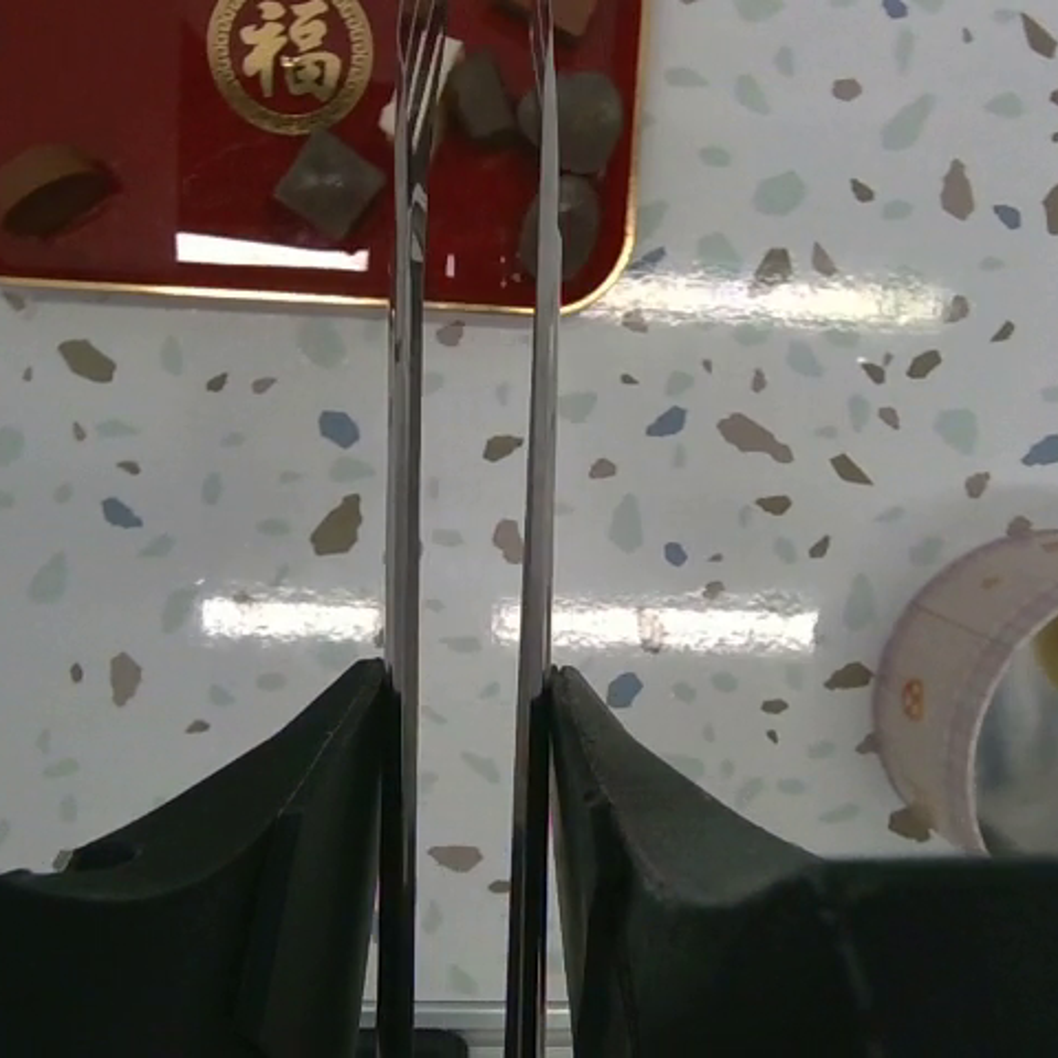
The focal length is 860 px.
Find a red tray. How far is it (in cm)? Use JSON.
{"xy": [111, 78], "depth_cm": 29.0}
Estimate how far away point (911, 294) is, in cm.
31.5
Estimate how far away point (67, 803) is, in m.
0.331
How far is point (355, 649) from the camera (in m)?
0.326
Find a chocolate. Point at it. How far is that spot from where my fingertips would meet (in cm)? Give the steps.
Where the fingertips would meet: pixel (466, 678), depth ≈ 14.8 cm
Chocolate: pixel (331, 181), depth ≈ 28.0 cm
Forward = object depth - fingertip depth = 28.0 - 14.8 = 13.2 cm
Right of the fingertips ≈ -5.2 cm
Down from the fingertips ≈ -14.0 cm
Straight-line distance = sqrt(forward^2 + right^2 + down^2) = sqrt(13.2^2 + (-5.2)^2 + (-14.0)^2) = 19.9 cm
